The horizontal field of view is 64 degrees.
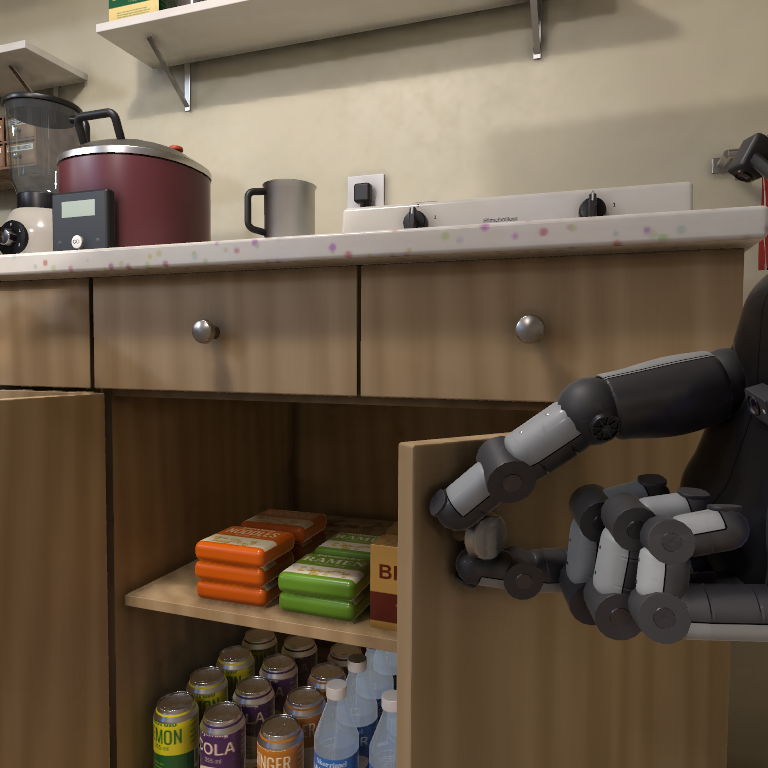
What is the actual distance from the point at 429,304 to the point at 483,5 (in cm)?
83.3

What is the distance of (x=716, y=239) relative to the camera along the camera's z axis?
22.57 inches

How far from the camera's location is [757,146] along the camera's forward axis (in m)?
0.399

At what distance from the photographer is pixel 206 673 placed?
1.041 m

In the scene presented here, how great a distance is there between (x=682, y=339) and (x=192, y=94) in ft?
4.226

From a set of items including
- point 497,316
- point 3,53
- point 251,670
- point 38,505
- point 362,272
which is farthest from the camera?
point 3,53

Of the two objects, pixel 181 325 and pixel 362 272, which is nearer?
pixel 362 272

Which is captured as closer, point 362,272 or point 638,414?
point 638,414

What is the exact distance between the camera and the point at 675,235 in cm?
58.3

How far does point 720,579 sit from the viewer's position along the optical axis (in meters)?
0.325

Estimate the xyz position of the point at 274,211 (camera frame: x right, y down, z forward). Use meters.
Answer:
(-0.184, -0.290, 1.042)

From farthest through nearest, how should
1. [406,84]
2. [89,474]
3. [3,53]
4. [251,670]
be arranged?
[3,53]
[406,84]
[251,670]
[89,474]

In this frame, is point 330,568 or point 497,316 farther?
point 330,568

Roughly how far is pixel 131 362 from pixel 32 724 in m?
0.469

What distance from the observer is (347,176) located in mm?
1331

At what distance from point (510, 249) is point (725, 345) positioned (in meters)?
0.228

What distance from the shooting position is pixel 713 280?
23.70 inches

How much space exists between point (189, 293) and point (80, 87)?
110.9cm

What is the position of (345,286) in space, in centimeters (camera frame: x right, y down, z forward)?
(-4.5, -11.5, 73.1)

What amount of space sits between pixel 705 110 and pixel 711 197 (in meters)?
0.154

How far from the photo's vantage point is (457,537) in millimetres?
400

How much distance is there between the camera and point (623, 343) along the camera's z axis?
632mm

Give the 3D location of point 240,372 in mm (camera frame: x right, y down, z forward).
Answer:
(-182, -15, 783)
